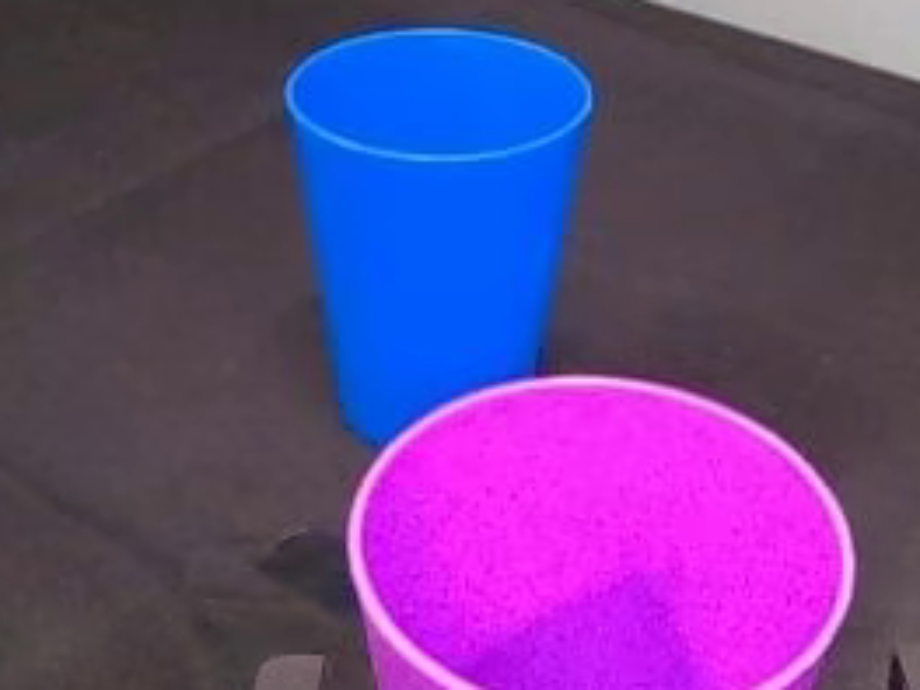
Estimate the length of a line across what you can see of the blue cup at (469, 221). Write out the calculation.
Real size: about 5.4 cm
Edge pixels: (311, 250), (570, 204)
Size in pixels = sqrt((570 - 311)^2 + (250 - 204)^2) = 263 px
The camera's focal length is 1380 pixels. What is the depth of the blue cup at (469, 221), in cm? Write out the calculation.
Depth = focal length * real size / size in pixels = 1380 * 5.4 / 263 = 28.3 cm
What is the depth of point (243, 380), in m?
0.330
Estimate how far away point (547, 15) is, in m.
0.537
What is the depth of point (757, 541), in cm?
19.4
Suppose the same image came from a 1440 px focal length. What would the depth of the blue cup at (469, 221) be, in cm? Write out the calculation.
Depth = focal length * real size / size in pixels = 1440 * 5.4 / 263 = 29.6 cm
